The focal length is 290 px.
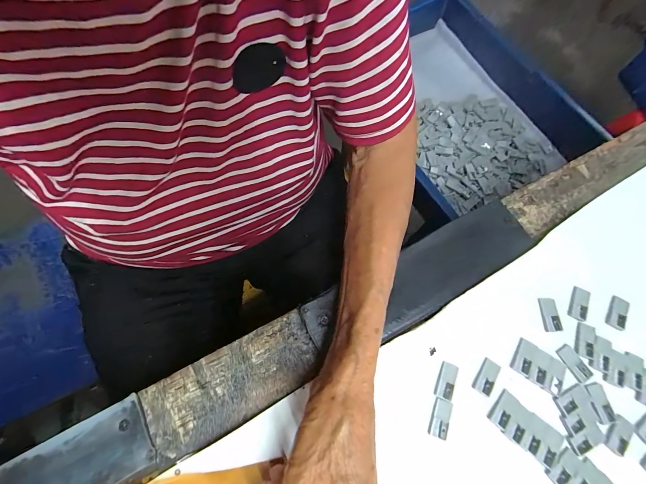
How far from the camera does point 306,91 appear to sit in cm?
21.6

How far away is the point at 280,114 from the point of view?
22.6 cm

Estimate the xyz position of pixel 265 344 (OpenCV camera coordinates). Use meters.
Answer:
(-0.048, 0.086, 0.241)

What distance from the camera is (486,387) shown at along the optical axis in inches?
9.06

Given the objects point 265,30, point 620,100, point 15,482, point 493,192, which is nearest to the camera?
point 265,30

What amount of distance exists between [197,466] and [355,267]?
0.611 feet

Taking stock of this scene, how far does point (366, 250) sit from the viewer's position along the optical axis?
0.211m

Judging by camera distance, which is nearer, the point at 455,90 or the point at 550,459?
the point at 550,459

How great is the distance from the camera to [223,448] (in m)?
0.214

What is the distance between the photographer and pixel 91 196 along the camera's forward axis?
0.220 metres

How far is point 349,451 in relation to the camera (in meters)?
0.149

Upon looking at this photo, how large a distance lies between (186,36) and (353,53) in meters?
0.101

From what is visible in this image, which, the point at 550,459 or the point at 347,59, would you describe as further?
the point at 550,459

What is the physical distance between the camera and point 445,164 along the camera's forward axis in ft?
1.558

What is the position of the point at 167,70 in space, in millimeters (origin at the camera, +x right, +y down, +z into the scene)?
(-90, -99, 166)

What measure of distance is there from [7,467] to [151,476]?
0.101 metres

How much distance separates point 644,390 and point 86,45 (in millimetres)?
445

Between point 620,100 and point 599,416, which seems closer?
point 599,416

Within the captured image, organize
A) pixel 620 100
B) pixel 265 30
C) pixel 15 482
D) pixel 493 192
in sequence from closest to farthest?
1. pixel 265 30
2. pixel 15 482
3. pixel 493 192
4. pixel 620 100

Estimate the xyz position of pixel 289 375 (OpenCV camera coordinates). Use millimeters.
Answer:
(-27, 109, 234)

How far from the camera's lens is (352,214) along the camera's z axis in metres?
0.241

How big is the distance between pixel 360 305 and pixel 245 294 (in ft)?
0.904
